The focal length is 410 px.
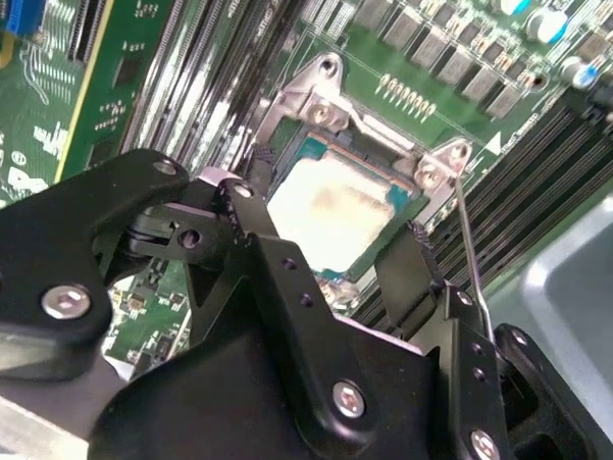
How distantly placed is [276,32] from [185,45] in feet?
0.095

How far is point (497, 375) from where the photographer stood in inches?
3.49

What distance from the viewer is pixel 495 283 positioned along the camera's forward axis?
0.594 feet

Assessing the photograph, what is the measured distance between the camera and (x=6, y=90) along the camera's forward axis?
13.6 cm

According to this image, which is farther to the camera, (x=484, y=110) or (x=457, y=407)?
(x=484, y=110)

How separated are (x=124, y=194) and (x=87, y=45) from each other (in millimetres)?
64

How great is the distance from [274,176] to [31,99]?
88 mm

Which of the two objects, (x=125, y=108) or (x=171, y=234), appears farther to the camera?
(x=125, y=108)

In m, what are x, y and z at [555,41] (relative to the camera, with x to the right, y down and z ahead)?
(0.077, -0.059, 0.123)

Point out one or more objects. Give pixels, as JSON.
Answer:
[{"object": "thin locking lever", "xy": [471, 248]}]

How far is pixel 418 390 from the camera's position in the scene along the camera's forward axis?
8.1cm

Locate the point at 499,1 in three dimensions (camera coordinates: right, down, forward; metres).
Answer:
(0.055, -0.065, 0.112)

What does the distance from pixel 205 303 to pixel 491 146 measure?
11.2cm

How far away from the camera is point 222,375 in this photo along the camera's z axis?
63 millimetres

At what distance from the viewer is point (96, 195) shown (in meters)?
0.080

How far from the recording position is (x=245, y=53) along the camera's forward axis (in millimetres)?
127

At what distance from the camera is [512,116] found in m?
0.138

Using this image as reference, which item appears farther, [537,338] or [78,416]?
[537,338]
